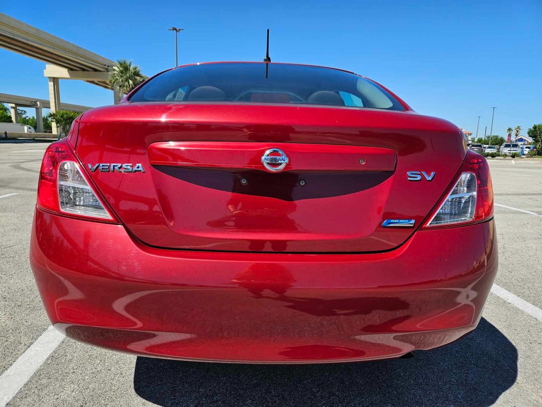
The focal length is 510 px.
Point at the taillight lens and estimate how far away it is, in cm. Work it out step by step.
Location: (67, 186)
Opposite edges: (45, 152), (105, 221)
Apparent span = √((105 − 45)² + (221 − 152)²) = 91 px
Physical span ≈ 31.9 cm
Depth = focal length × physical span / apparent span = 510 × 31.9 / 91 = 178.8 cm
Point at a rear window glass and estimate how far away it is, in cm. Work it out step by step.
Location: (264, 87)
Opposite edges: (131, 95), (400, 104)
Apparent span = √((400 − 131)² + (104 − 95)²) = 269 px
Physical span ≈ 137.5 cm
Depth = focal length × physical span / apparent span = 510 × 137.5 / 269 = 260.7 cm
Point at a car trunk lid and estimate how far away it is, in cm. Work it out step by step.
Location: (257, 197)
Opposite edges: (87, 167), (449, 178)
Apparent span = √((449 − 87)² + (178 − 167)²) = 362 px
Physical span ≈ 121.5 cm
Depth = focal length × physical span / apparent span = 510 × 121.5 / 362 = 171.2 cm
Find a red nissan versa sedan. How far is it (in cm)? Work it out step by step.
Location: (264, 222)
Opposite edges: (37, 215), (492, 225)
Apparent span = √((492 − 37)² + (225 − 215)²) = 455 px
Physical span ≈ 153.1 cm
Depth = focal length × physical span / apparent span = 510 × 153.1 / 455 = 171.6 cm
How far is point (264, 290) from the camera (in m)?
1.661
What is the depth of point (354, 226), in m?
1.731
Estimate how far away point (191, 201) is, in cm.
170.2
